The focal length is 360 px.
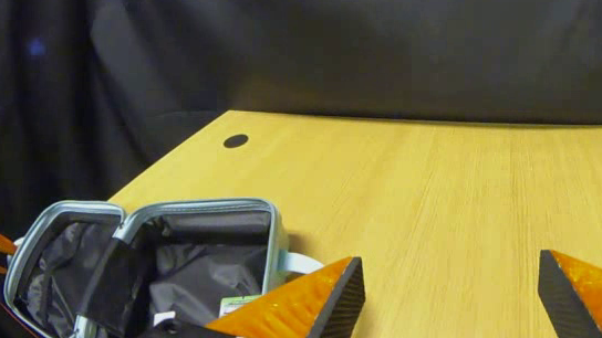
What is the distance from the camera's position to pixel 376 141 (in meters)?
0.648

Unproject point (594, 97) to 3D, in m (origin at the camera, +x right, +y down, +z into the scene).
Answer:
(0.527, -0.136, 0.473)

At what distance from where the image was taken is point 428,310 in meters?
0.335

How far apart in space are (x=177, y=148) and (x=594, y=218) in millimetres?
807

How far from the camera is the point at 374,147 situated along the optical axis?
0.635 metres

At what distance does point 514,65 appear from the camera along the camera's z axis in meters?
0.517

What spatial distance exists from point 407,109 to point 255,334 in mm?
634

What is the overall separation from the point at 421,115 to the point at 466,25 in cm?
22.1

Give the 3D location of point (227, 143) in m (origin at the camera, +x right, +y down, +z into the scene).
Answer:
(-0.163, -0.057, 0.769)

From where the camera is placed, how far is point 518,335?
272 mm

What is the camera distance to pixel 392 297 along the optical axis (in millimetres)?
365

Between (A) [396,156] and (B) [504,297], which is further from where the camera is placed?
(A) [396,156]

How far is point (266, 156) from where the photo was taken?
687mm

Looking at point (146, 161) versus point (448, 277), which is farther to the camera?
point (146, 161)

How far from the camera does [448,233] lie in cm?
42.1

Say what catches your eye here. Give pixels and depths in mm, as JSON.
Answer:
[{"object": "bench", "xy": [491, 199], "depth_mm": 446}]

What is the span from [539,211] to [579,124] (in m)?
0.293

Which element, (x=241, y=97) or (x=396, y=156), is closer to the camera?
(x=396, y=156)
